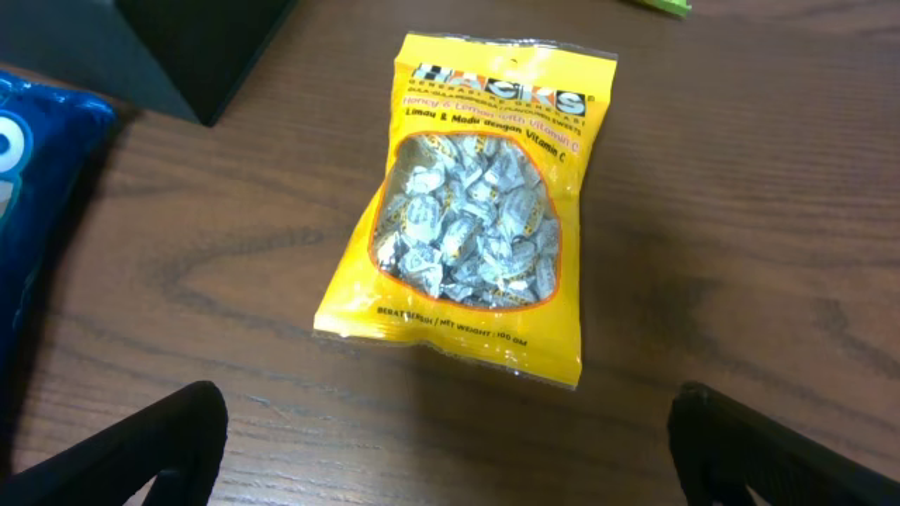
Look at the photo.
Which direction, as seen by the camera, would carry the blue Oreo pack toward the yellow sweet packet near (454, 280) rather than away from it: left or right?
right

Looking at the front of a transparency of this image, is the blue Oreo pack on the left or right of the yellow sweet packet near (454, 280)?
left

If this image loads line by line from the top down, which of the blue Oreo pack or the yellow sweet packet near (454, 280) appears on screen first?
the blue Oreo pack

